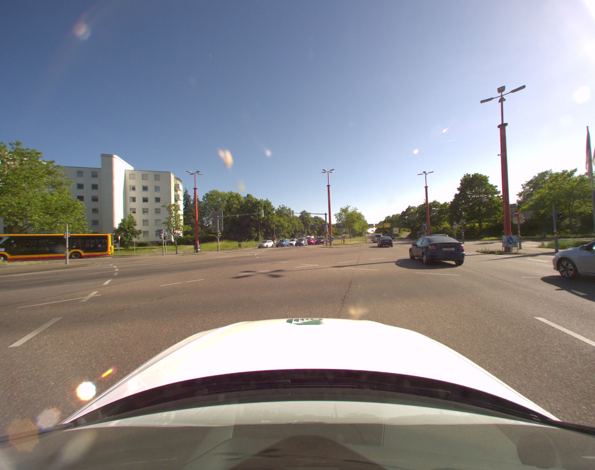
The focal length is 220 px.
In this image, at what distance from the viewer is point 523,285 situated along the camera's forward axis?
20.6 ft

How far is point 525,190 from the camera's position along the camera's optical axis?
5947 centimetres

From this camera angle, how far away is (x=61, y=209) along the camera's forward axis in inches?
1384

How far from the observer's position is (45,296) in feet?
21.3

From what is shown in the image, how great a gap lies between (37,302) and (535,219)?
227 ft

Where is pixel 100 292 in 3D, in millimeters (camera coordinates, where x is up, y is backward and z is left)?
(-1747, -6639, 6003)

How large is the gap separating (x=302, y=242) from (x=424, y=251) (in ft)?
101

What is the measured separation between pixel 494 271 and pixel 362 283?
5.51 m

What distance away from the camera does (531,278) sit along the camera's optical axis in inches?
275

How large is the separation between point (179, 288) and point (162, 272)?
5433mm

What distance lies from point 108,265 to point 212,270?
13084 millimetres

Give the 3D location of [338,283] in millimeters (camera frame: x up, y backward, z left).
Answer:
(-1547, -6927, -1145)

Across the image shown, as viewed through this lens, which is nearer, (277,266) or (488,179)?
(277,266)

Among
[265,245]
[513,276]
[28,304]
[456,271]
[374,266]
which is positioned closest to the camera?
[28,304]

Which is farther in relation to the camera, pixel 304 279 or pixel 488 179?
pixel 488 179

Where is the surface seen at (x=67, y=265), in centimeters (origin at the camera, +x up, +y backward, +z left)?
(-258, -1811, 1907)

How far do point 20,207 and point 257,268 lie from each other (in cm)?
3863

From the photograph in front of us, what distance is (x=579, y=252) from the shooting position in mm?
6687

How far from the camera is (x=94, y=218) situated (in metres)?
51.2

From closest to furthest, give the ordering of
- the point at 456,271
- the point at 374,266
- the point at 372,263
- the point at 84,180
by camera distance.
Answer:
the point at 456,271 < the point at 374,266 < the point at 372,263 < the point at 84,180

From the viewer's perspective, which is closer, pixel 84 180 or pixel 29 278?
pixel 29 278

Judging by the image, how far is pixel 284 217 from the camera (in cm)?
7973

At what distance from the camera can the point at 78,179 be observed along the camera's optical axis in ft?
166
